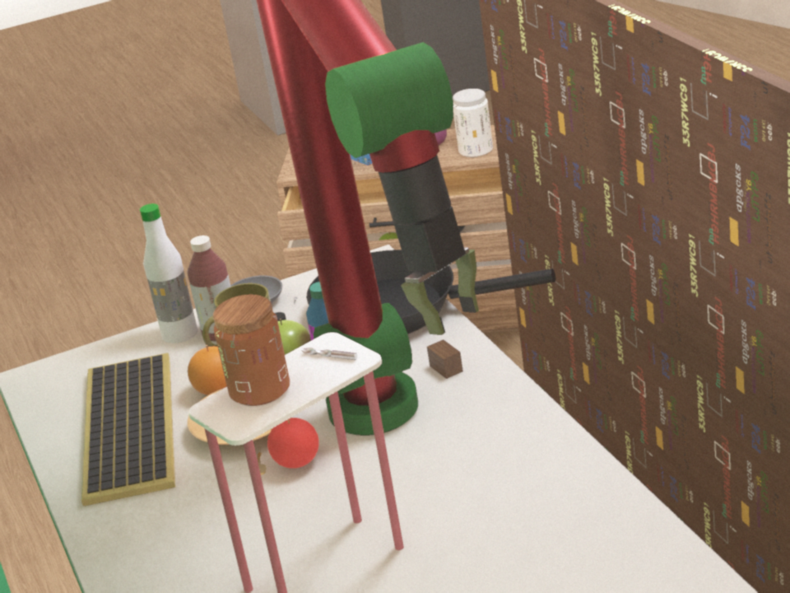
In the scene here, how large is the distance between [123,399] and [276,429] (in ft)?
1.081

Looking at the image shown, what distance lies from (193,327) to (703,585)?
1.017 m

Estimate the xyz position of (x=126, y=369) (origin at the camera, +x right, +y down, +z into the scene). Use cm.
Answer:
(-42.1, 11.4, 241.2)

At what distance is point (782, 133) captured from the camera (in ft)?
6.120

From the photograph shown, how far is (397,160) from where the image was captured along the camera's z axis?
5.525ft

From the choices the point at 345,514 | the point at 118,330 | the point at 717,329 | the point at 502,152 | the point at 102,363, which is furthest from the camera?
the point at 118,330

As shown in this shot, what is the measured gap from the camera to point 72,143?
5.256 m

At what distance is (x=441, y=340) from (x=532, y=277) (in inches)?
7.26

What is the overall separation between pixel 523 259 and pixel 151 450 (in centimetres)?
85.6

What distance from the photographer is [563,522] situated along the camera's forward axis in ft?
6.409

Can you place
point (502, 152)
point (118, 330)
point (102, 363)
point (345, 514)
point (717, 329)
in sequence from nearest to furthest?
point (345, 514) → point (717, 329) → point (102, 363) → point (502, 152) → point (118, 330)

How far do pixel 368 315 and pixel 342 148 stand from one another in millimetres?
240

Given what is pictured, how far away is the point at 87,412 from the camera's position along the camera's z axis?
232.3 cm

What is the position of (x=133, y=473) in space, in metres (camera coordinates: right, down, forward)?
(-0.366, 0.249, 2.157)

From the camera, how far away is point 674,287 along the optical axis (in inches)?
88.79

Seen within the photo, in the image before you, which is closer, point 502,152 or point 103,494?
point 103,494

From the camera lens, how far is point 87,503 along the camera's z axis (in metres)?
2.131

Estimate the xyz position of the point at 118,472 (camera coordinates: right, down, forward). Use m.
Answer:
(-0.388, 0.247, 2.165)

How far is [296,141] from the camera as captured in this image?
6.671 ft

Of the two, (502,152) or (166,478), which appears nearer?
(166,478)

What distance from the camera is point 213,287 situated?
2.437m

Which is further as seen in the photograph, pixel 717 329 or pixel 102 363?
pixel 102 363

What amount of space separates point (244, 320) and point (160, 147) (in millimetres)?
3493
